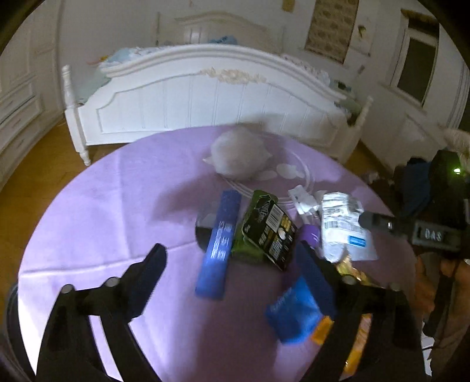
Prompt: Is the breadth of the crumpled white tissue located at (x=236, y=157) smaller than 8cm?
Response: Yes.

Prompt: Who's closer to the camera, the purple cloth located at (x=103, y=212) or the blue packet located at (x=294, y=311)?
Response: The blue packet.

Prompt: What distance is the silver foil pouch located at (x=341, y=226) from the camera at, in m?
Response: 0.178m.

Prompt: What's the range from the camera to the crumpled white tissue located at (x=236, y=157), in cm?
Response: 19.7cm.

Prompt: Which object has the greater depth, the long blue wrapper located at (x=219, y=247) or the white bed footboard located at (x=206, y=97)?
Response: The white bed footboard.

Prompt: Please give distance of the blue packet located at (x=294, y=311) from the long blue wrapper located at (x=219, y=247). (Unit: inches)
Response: 3.1in.

